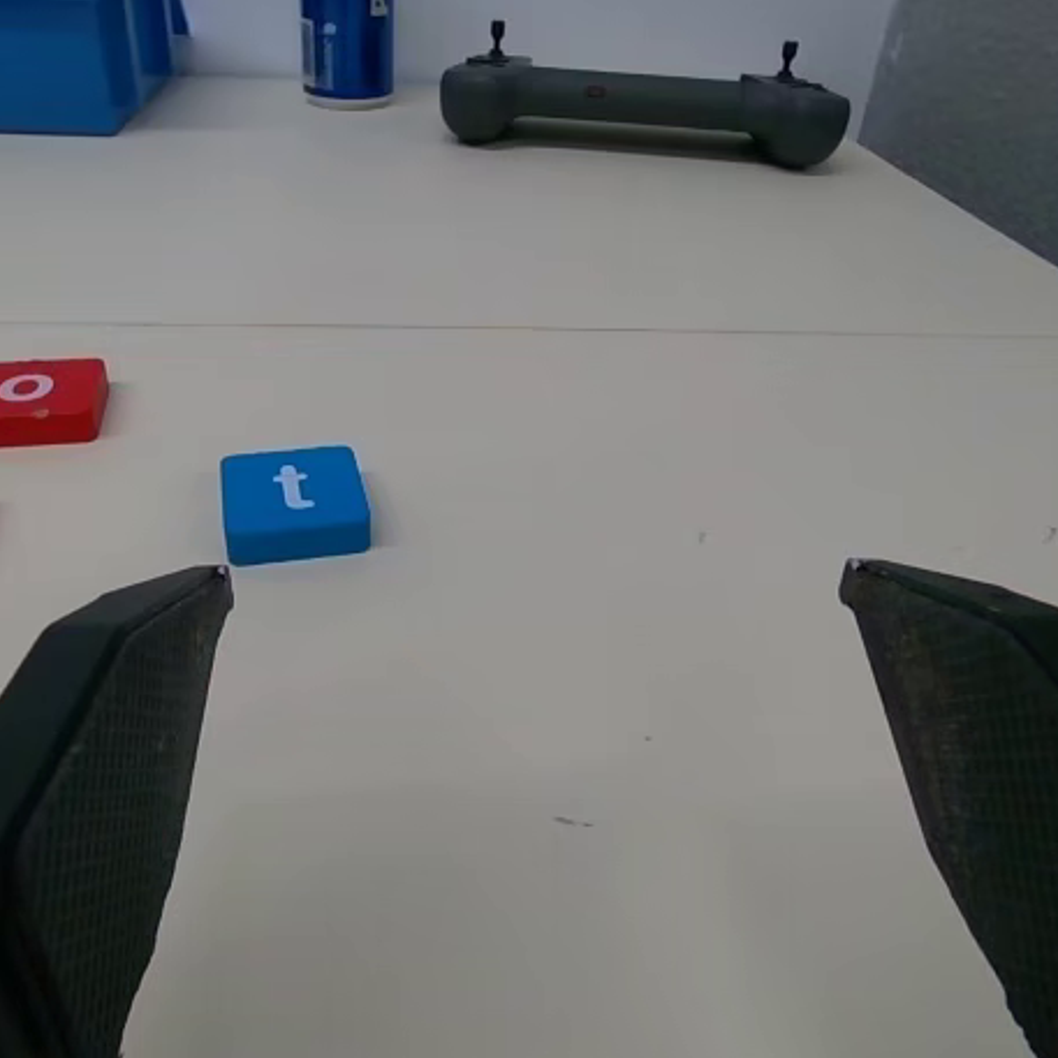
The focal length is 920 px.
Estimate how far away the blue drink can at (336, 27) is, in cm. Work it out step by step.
Real size ≈ 5.7 cm
Edge pixels: (302, 27), (392, 27)
Size in pixels = 392 - 302 = 90 px
Depth = focal length × real size / size in pixels = 920 × 5.7 / 90 = 58.3 cm
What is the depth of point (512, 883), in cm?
13.7
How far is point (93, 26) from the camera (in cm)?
47.0
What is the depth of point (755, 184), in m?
0.50
